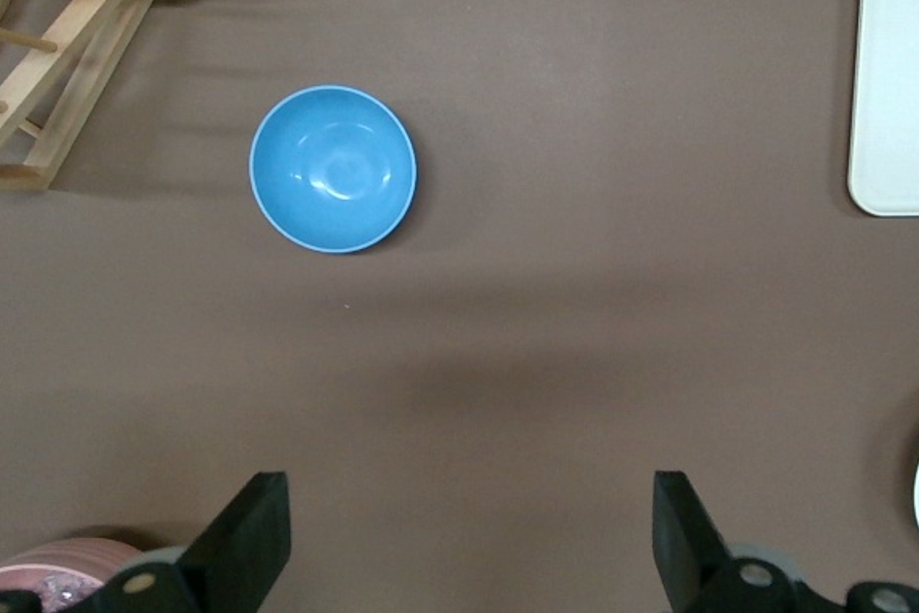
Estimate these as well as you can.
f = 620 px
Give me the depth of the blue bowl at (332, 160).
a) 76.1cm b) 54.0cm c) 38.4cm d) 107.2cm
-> b
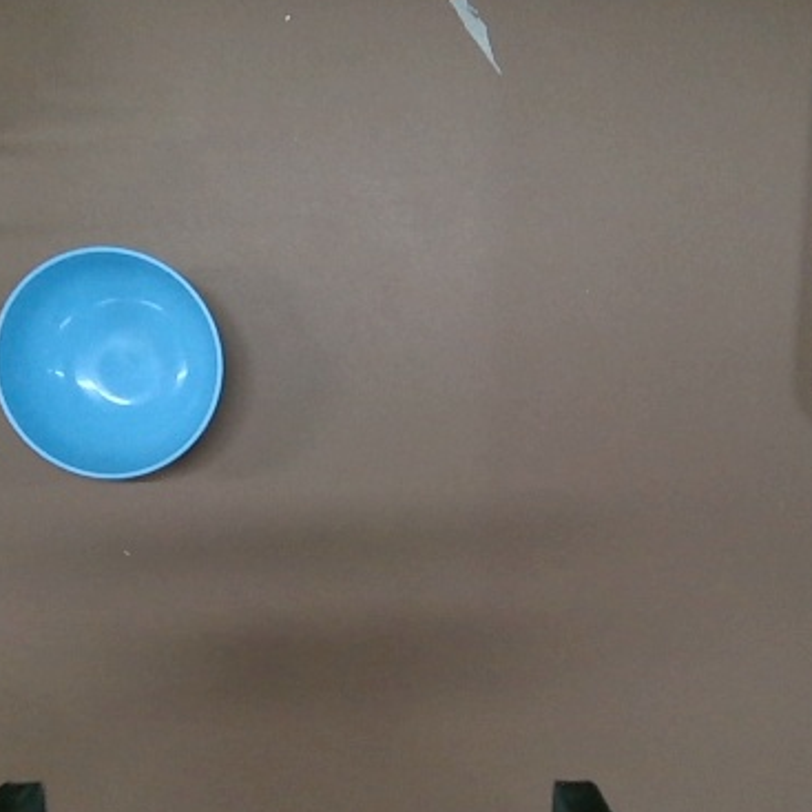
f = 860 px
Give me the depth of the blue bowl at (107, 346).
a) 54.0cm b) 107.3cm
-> a
